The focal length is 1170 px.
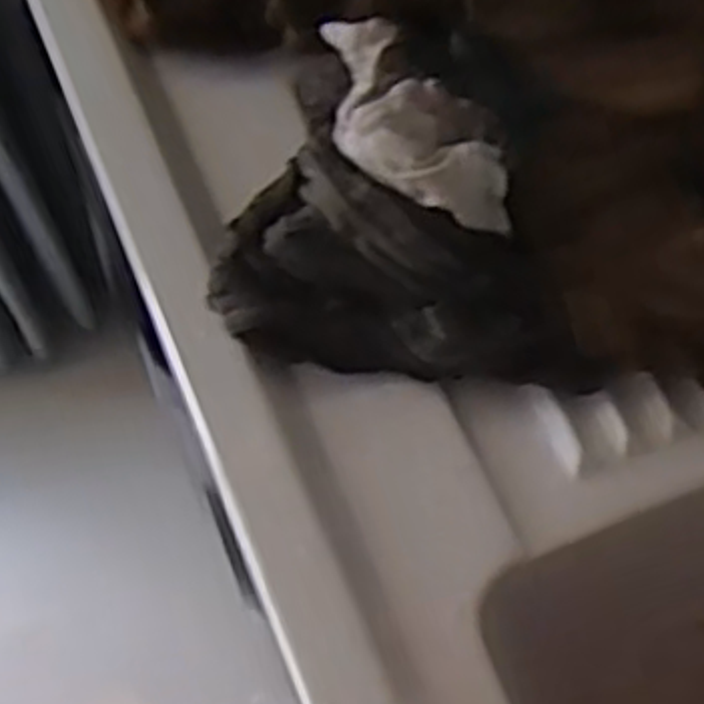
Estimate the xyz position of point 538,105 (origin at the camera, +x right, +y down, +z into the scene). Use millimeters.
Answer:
(67, -88, 418)

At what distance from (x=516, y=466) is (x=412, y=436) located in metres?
0.038

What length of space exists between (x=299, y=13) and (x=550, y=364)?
0.159 metres

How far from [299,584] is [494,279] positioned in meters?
0.120

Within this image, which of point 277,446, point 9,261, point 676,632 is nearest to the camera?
point 277,446

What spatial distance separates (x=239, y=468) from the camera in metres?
0.393

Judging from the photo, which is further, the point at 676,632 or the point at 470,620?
the point at 676,632

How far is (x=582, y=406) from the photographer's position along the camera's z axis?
0.412 metres

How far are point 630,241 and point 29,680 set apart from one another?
45.84 inches

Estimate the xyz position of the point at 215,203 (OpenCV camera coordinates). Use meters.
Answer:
(-0.053, -0.057, 0.458)

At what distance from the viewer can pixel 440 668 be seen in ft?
1.185

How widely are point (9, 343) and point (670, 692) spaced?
1092 mm

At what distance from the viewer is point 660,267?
385mm

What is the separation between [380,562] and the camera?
37.7cm

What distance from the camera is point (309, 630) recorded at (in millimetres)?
364

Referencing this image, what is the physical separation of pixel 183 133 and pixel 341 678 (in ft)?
0.757

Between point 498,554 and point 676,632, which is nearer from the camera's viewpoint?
point 498,554

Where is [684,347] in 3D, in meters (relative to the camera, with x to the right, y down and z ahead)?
(0.112, -0.001, 0.388)

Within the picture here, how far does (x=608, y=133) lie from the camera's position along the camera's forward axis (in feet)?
1.346

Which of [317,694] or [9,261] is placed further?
[9,261]

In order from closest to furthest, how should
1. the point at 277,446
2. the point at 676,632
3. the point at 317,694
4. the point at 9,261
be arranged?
the point at 317,694, the point at 277,446, the point at 676,632, the point at 9,261

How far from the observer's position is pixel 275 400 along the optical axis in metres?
0.404

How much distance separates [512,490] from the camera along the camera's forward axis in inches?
15.71
